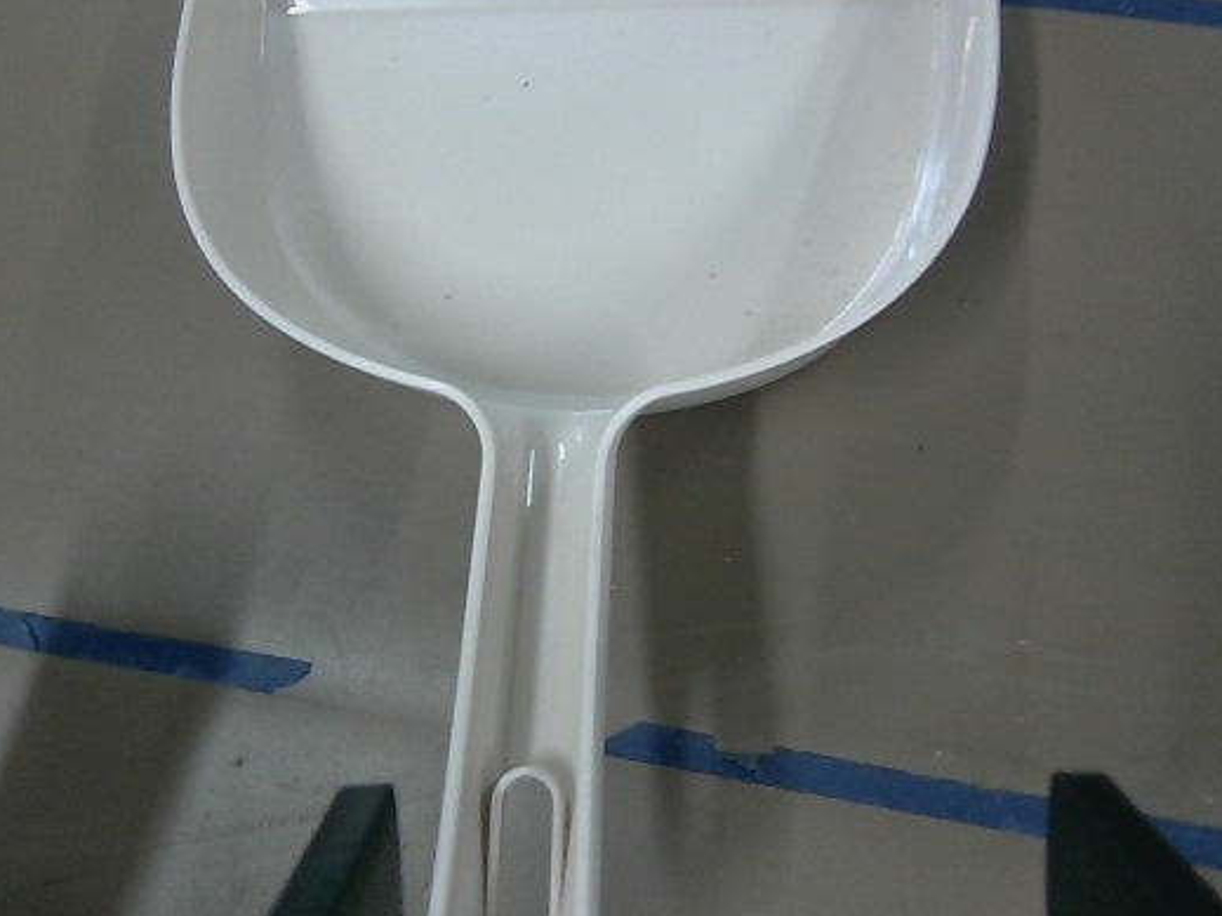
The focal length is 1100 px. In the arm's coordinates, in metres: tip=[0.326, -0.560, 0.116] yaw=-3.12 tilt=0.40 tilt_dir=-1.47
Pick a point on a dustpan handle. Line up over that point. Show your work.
Dustpan handle: pixel (521, 834)
Spot straight below the gripper: (701, 774)
Offset right in the picture ≈ -0.036 m
Offset up in the picture ≈ -0.008 m
Picture right, in the arm's axes = (cos(yaw), sin(yaw)) = (cos(-3.12), sin(-3.12)) = (-1.000, -0.022)
Picture up, in the arm's axes = (-sin(yaw), cos(yaw)) = (0.022, -1.000)
Move = offset right · picture right + offset up · picture up = -0.036 · (-1.000, -0.022) + (-0.008) · (0.022, -1.000) = (0.036, 0.009) m
New position = tip + move = (0.326, -0.560) + (0.036, 0.009) = (0.362, -0.551) m
Length of the move = √(0.036² + 0.009²) = 0.037 m
Lined up to begin with (within 0.02 m)? 0.037 ≥ 0.02, so no
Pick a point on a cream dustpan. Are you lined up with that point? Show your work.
Cream dustpan: pixel (573, 187)
Spot straight below the gripper: (701, 774)
Offset right in the picture ≈ -0.031 m
Offset up in the picture ≈ 0.164 m
Picture right, in the arm's axes = (cos(yaw), sin(yaw)) = (cos(-3.12), sin(-3.12)) = (-1.000, -0.022)
Picture up, in the arm's axes = (-sin(yaw), cos(yaw)) = (0.022, -1.000)
Move = offset right · picture right + offset up · picture up = -0.031 · (-1.000, -0.022) + 0.164 · (0.022, -1.000) = (0.035, -0.163) m
New position = tip + move = (0.326, -0.560) + (0.035, -0.163) = (0.361, -0.723) m
Length of the move = √(0.035² + (-0.163)²) = 0.167 m
Lined up (within 0.02 m)? 0.167 ≥ 0.02, so no
